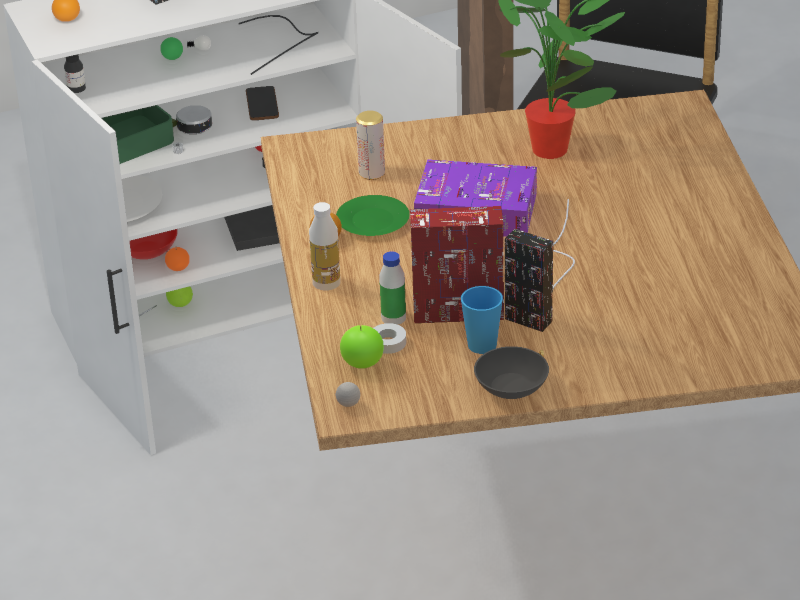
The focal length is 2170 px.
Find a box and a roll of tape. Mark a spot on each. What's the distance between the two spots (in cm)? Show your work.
Box: at (454, 258), depth ≈ 386.3 cm
Roll of tape: at (394, 334), depth ≈ 390.5 cm
Offset in the image plane ≈ 17.3 cm
Depth offset = 390.5 - 386.3 = 4.2 cm
Straight-line distance = √(offset in the image plane² + depth offset²) = √(17.3² + 4.2²) = 17.8 cm
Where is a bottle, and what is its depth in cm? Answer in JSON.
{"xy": [324, 249], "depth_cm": 398.4}
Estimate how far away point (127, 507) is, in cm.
490.4
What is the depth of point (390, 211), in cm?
423.7
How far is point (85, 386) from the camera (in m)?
5.268
